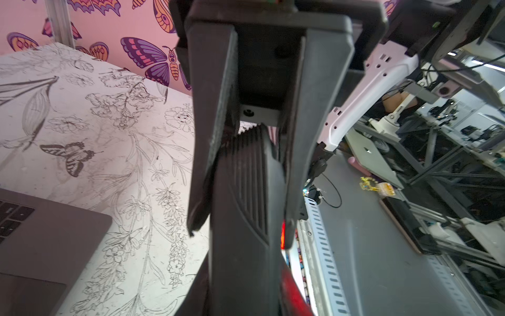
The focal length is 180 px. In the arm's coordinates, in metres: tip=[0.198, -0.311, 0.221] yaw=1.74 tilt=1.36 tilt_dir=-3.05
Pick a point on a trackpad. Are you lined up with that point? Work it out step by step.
Trackpad: pixel (37, 294)
Going straight down, the gripper lands: below the picture
Offset right in the picture ≈ -0.168 m
Offset up in the picture ≈ 0.018 m
Picture right, in the arm's axes = (cos(yaw), sin(yaw)) = (cos(1.74), sin(1.74)) = (-0.168, 0.986)
Picture up, in the arm's axes = (-sin(yaw), cos(yaw)) = (-0.986, -0.168)
Move = offset right * picture right + offset up * picture up = -0.168 * (-0.168, 0.986) + 0.018 * (-0.986, -0.168) = (0.010, -0.169) m
New position = tip + move = (0.198, -0.311) + (0.010, -0.169) = (0.208, -0.480) m
Distance to move = sqrt(0.010^2 + (-0.169)^2) = 0.169 m
Lined up (within 0.02 m)? 0.169 >= 0.02, so no
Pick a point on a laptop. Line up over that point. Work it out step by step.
Laptop: pixel (51, 234)
Going straight down, the gripper lands: below the picture
Offset right in the picture ≈ -0.196 m
Offset up in the picture ≈ 0.076 m
Picture right, in the arm's axes = (cos(yaw), sin(yaw)) = (cos(1.74), sin(1.74)) = (-0.168, 0.986)
Picture up, in the arm's axes = (-sin(yaw), cos(yaw)) = (-0.986, -0.168)
Move = offset right * picture right + offset up * picture up = -0.196 * (-0.168, 0.986) + 0.076 * (-0.986, -0.168) = (-0.042, -0.206) m
New position = tip + move = (0.198, -0.311) + (-0.042, -0.206) = (0.156, -0.517) m
Distance to move = sqrt((-0.042)^2 + (-0.206)^2) = 0.210 m
Lined up before the move (within 0.02 m)? 0.210 >= 0.02, so no
